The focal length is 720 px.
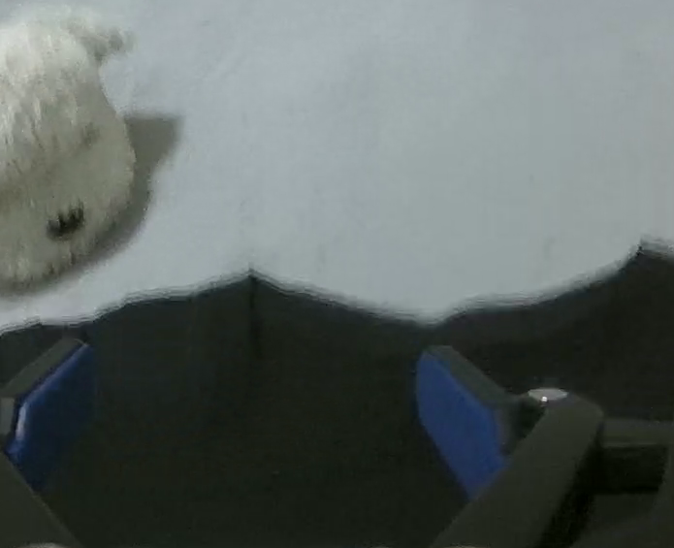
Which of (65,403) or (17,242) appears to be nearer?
(65,403)

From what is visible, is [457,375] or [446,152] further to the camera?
[446,152]

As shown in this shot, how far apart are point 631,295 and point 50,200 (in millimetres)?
270

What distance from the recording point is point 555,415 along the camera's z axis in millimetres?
97

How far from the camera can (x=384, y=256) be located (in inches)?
12.32

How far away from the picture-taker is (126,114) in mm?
462

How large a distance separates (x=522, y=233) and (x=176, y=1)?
1.430 ft

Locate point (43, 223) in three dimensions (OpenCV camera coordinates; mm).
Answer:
(-147, -23, 340)

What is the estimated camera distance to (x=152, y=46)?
1.768ft

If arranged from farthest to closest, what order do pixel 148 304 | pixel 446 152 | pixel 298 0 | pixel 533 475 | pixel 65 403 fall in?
pixel 298 0 > pixel 446 152 > pixel 148 304 > pixel 65 403 > pixel 533 475

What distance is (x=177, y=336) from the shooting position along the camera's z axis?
28.8 cm

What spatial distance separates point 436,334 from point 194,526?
112 mm

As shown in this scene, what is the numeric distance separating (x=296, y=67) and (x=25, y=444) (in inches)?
15.64

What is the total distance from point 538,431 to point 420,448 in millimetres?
150

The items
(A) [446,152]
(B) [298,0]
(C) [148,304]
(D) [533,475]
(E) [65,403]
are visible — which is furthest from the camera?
(B) [298,0]

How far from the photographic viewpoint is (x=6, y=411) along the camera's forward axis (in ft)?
0.32

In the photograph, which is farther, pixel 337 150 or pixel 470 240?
pixel 337 150

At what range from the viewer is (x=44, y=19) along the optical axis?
1.108ft

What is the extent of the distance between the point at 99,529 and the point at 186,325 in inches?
3.67

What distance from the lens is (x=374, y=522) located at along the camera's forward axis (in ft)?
0.72

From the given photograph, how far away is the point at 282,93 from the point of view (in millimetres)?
436

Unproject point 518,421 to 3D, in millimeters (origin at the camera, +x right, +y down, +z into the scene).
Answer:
(26, 22, 101)

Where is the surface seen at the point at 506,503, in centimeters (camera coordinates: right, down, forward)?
(1.8, 2.5, 7.3)
